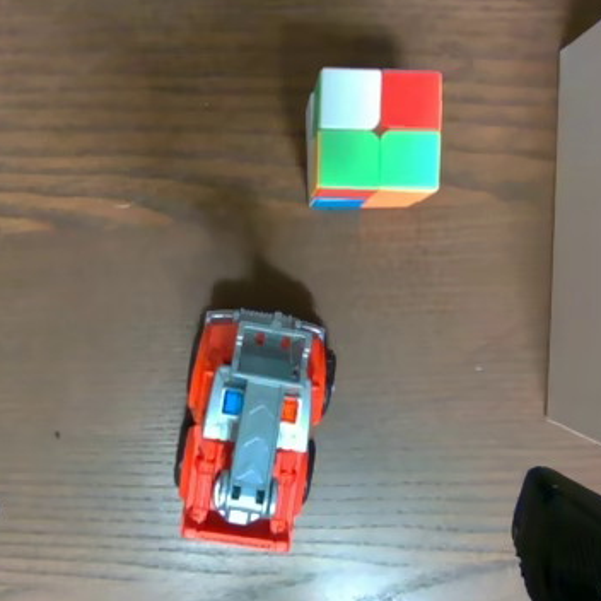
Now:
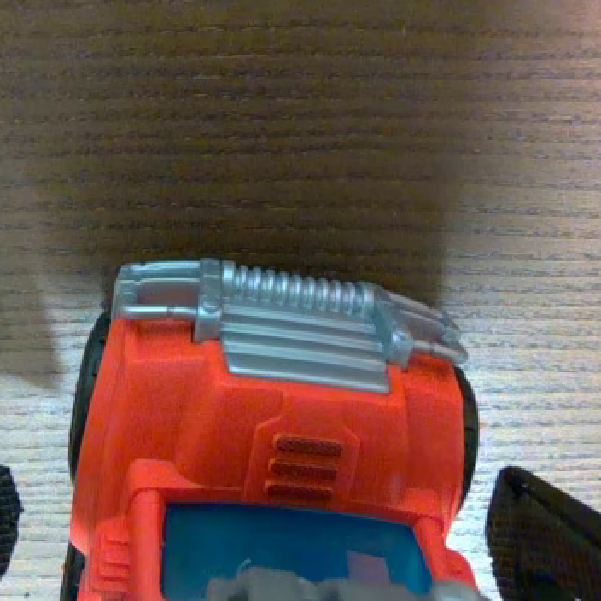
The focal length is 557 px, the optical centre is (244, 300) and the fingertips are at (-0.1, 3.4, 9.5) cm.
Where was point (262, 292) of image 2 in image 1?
[250, 315]
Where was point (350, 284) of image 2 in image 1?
[274, 313]
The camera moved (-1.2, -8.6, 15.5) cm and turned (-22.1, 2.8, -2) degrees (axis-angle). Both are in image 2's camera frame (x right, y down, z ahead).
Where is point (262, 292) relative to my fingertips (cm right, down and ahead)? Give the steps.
Same point in image 1: (250, 315)
Lens distortion: small
With the camera's turn undone = (250, 315) rotated by (22.1, -2.8, 2) degrees = (225, 91)
Disparity in y = 91 - 292 = -201 px
Pixels from centre = 91 - 300 = -209 px
Depth = (focal length * move down - pixels from centre * move ahead) / disparity = (557 * (-8.6) - (-209) * 15.5) / (-201) = (-4790.2 - (-3239.5)) / (-201) = -1550.7 / (-201) = 7.7 cm
Right of the camera = (x - centre x) * depth / focal length = (262 - 244) * 7.7 / 557 = 0.2 cm
Down from the camera = (y - centre y) * depth / focal length = (292 - 300) * 7.7 / 557 = -0.1 cm
From the fingertips = (right, down, depth) - fingertips = (0.2, -0.1, 7.7) - (-0.1, 3.4, 9.5) = (0.3, -3.5, -1.8) cm
Between the fingers? no
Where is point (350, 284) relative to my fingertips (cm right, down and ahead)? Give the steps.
Same point in image 1: (274, 313)
Lens distortion: small
With the camera's turn undone = (274, 313) rotated by (22.1, -2.8, 2) degrees = (251, 90)
Disparity in y = 90 - 284 = -194 px
Pixels from centre = 90 - 300 = -210 px
Depth = (focal length * move down - pixels from centre * move ahead) / disparity = (557 * (-8.6) - (-210) * 15.5) / (-194) = (-4790.2 - (-3255)) / (-194) = -1535.2 / (-194) = 7.9 cm
Right of the camera = (x - centre x) * depth / focal length = (350 - 244) * 7.9 / 557 = 1.5 cm
Down from the camera = (y - centre y) * depth / focal length = (284 - 300) * 7.9 / 557 = -0.2 cm
From the fingertips = (right, down, depth) - fingertips = (1.5, -0.2, 7.9) - (-0.1, 3.4, 9.5) = (1.6, -3.6, -1.6) cm
Between the fingers? no
